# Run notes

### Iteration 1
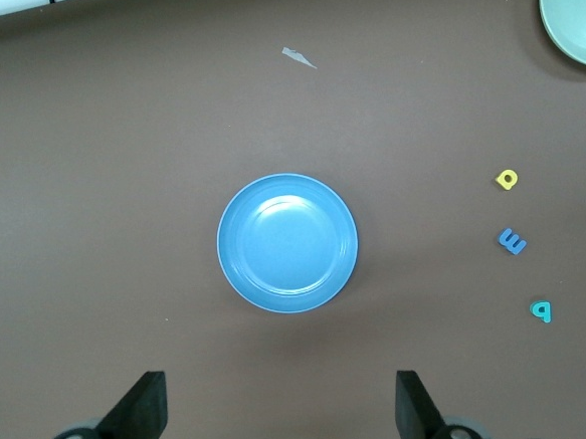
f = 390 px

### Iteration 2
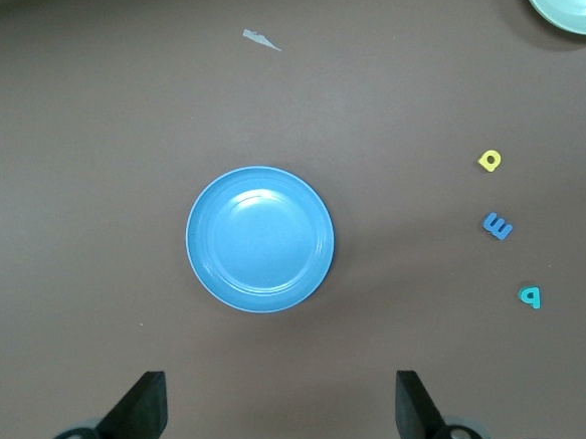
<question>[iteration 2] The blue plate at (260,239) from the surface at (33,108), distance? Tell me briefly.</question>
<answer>Looks like 36 centimetres.</answer>
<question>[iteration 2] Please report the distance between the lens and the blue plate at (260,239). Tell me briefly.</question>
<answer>Maybe 54 centimetres.</answer>
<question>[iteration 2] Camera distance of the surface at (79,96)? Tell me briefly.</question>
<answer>The surface at (79,96) sits about 54 centimetres away.</answer>
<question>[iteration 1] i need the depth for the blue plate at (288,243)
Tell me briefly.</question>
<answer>The depth is 56 centimetres.</answer>
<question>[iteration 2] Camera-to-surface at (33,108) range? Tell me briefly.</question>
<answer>55 centimetres, roughly.</answer>
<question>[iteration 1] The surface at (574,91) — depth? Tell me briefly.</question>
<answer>53 centimetres or so.</answer>
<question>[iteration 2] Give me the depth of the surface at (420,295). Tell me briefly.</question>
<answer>It's 54 centimetres away.</answer>
